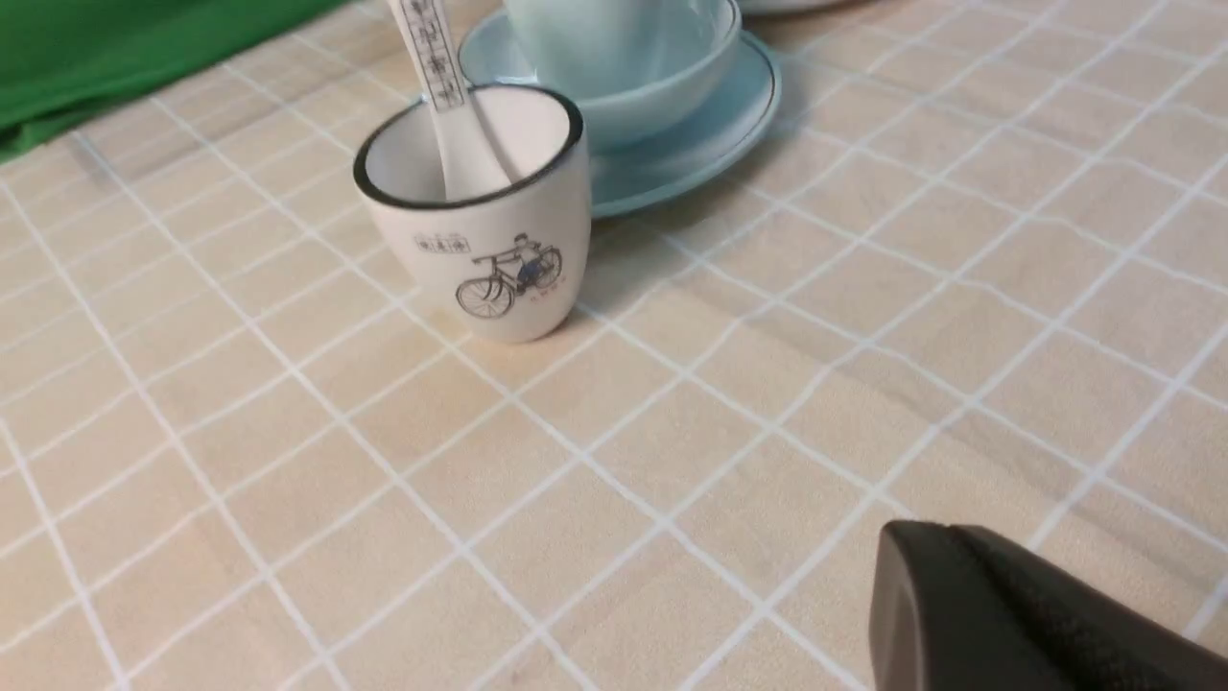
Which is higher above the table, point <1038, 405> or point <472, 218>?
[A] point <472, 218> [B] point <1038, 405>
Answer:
[A]
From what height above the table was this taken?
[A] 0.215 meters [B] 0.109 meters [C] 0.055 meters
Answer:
[A]
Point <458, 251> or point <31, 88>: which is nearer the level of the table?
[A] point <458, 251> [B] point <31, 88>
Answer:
[B]
